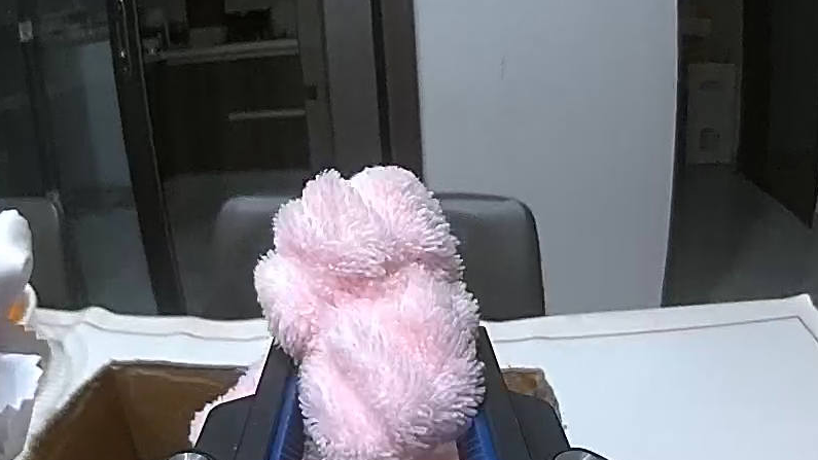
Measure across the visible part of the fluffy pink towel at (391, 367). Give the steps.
Real size ≈ 2.6 cm
Edges: (300, 379), (475, 357)
Size in the image = √((475 − 300)² + (379 − 357)²) = 176 px
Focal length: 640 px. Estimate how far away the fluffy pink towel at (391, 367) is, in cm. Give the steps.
Depth = focal length × real size ÷ size in the image = 640 × 2.6 ÷ 176 = 9.5 cm
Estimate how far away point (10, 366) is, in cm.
14.9
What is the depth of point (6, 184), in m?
1.731
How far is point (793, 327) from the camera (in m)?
0.519
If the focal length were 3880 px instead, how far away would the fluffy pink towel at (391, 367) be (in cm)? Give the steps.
Depth = focal length × real size ÷ size in the image = 3880 × 2.6 ÷ 176 = 57.3 cm
